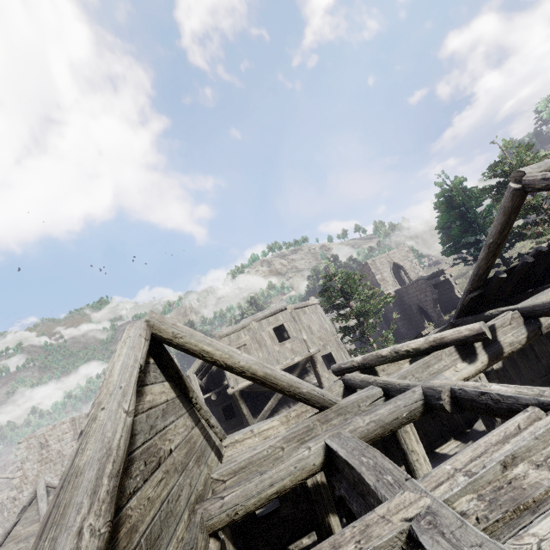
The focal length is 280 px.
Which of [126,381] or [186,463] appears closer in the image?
[126,381]

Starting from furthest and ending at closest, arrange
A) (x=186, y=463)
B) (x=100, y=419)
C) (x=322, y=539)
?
1. (x=322, y=539)
2. (x=186, y=463)
3. (x=100, y=419)

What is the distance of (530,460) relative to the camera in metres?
2.50

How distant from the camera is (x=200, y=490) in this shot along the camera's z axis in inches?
185

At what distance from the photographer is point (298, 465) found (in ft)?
14.3

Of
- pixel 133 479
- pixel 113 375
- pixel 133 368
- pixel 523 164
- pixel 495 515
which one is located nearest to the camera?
pixel 495 515

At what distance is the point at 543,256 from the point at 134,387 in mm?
12342

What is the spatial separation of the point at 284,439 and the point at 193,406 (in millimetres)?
2229

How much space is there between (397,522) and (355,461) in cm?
125

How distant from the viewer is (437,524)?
217 cm

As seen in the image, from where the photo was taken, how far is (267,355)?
14945 millimetres

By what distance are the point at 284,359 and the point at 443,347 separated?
9.07 m

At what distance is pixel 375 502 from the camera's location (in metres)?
2.98

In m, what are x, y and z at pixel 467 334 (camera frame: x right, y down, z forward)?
(4.72, 1.47, 6.75)

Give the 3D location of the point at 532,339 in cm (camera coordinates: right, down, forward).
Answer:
(676, 168, 723)

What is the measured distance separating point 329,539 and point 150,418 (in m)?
2.73

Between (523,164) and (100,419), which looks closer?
(100,419)

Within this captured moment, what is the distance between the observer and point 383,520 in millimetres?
2467

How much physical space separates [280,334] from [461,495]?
22331 mm

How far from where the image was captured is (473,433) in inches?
330

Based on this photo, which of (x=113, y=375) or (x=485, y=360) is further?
(x=485, y=360)

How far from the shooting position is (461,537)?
78.5 inches

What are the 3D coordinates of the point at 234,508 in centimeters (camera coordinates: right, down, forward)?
(-61, 346, 408)
